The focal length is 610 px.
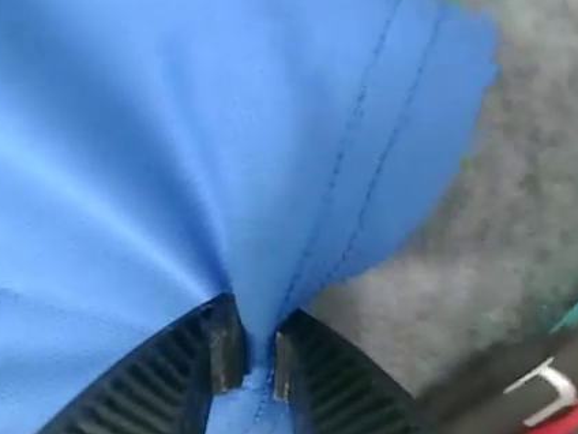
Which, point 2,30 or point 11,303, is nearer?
point 2,30

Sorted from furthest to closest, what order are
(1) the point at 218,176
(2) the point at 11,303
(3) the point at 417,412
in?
(2) the point at 11,303 → (1) the point at 218,176 → (3) the point at 417,412

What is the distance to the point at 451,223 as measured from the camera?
0.426 ft

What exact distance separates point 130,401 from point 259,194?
0.04m

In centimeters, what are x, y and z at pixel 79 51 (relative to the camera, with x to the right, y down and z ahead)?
(-3.7, -2.9, 11.0)

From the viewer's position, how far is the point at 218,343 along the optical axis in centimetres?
11.7

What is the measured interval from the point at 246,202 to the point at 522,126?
0.06 meters

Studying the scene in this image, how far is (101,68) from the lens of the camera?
0.11 metres

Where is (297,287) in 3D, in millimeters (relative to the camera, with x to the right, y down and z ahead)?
(2, 15, 128)

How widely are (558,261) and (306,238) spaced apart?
5.6 cm

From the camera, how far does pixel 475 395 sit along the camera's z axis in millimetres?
136

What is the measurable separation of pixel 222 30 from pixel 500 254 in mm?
75

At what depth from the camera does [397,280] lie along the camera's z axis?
5.45 inches

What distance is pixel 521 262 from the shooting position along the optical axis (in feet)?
0.44

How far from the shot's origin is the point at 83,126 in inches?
4.55

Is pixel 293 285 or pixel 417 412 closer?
pixel 417 412

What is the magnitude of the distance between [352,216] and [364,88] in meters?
0.03

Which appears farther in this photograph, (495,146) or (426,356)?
(426,356)

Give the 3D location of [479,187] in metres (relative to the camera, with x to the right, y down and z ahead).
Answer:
(0.039, -0.006, 0.125)

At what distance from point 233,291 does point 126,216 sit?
2.7 cm

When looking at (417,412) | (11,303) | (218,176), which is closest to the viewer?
(417,412)

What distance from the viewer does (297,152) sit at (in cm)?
11.5

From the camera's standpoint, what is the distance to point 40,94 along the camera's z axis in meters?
0.11
